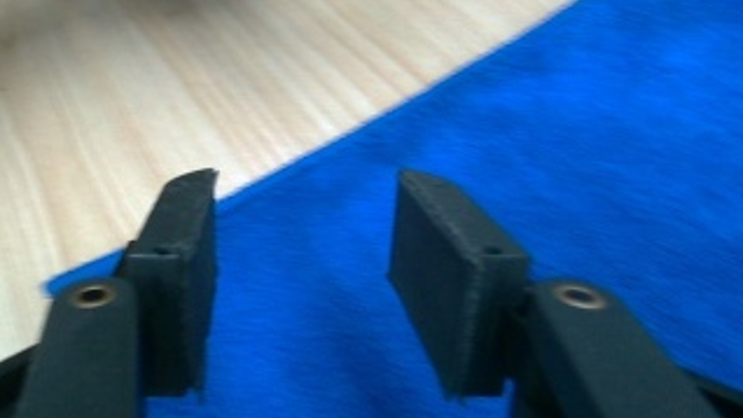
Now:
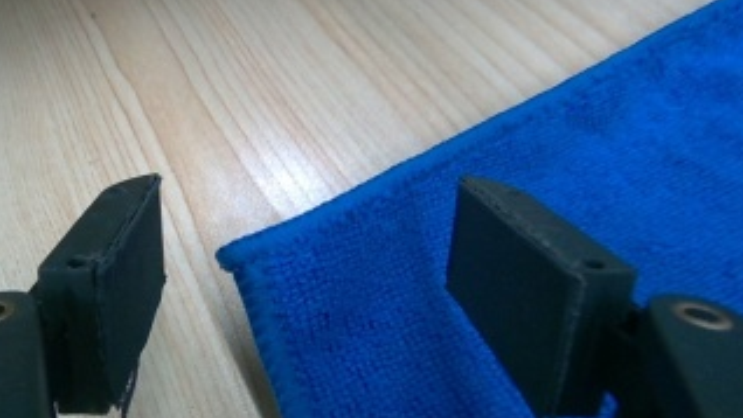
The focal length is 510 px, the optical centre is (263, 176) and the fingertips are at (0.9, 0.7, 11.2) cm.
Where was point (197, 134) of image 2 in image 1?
[75, 187]
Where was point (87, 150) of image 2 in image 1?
out of view
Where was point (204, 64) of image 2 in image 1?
[87, 126]
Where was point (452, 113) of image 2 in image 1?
[282, 154]
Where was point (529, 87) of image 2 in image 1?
[347, 128]
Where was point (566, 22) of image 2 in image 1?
[388, 69]
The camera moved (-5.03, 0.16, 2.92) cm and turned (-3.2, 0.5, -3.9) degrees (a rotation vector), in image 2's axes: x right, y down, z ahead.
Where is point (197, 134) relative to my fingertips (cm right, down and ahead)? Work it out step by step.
In image 1: (75, 187)
Lens distortion: small
With the camera's turn undone = (75, 187) rotated by (3.2, -0.5, 3.9) degrees = (70, 145)
Disparity in x = 70 − 197 = -127 px
Pixels from centre = 70 − 263 = -193 px
Depth = (focal length × move right − pixels from centre × move ahead) ÷ disparity = (510 × (-5.03) − (-193) × 2.92) ÷ (-127) = (-2565.3 − (-563.56)) ÷ (-127) = -2001.74 ÷ (-127) = 15.8 cm
Right of the camera = (x − centre x) × depth ÷ focal length = (197 − 263) × 15.8 ÷ 510 = -2.0 cm
Down from the camera = (y − centre y) × depth ÷ focal length = (134 − 176) × 15.8 ÷ 510 = -1.3 cm
From the fingertips = (right, down, depth) − fingertips = (-2.0, -1.3, 15.8) − (0.9, 0.7, 11.2) = (-2.9, -2.0, 4.6) cm
Would the fingertips close on that exact spot? no
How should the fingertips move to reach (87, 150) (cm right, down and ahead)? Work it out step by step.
In image 1: out of view, so can't triangulate
Depth by eye ≈ 15.6 cm
Right of the camera = (x − centre x) × depth ÷ focal length = (87 − 263) × 15.6 ÷ 510 = -5.4 cm
Down from the camera = (y − centre y) × depth ÷ focal length = (150 − 176) × 15.6 ÷ 510 = -0.8 cm
From the fingertips = (right, down, depth) − fingertips = (-5.4, -0.8, 15.6) − (0.9, 0.7, 11.2) = (-6.3, -1.5, 4.4) cm
Would the fingertips close on that exact spot? no
